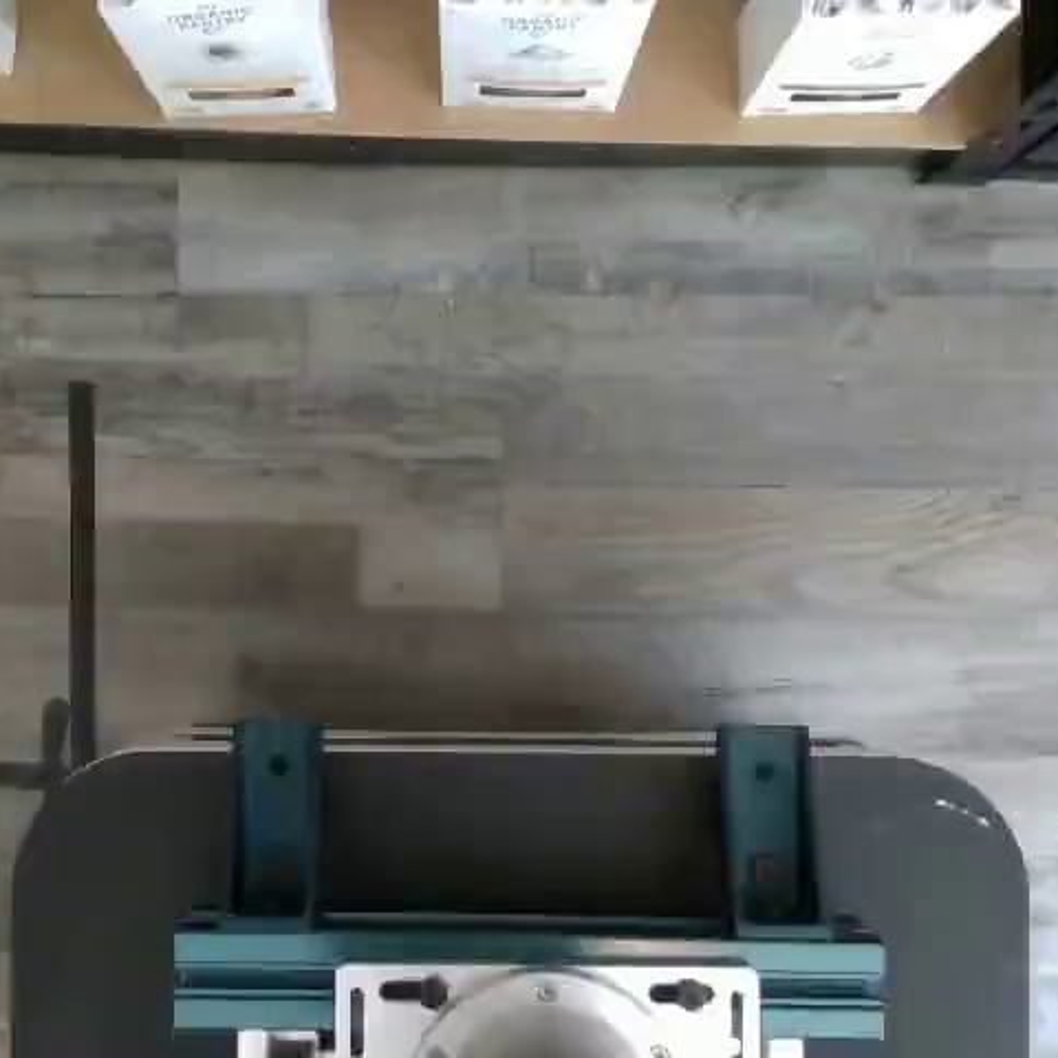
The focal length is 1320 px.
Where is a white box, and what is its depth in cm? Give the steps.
Position in the image: (816, 56)
Opposite edges: (739, 58), (970, 58)
Apparent size = 970 − 739 = 231 px
Actual size ≈ 14.8 cm
Depth = focal length × actual size / apparent size = 1320 × 14.8 / 231 = 84.6 cm
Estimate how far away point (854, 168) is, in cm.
98.4
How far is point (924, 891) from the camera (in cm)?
66.4
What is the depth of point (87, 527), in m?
0.999
